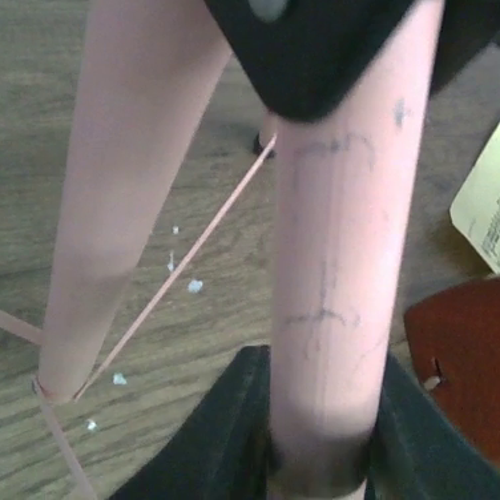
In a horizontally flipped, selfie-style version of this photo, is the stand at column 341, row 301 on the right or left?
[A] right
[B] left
B
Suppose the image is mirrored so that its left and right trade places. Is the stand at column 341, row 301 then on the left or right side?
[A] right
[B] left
B
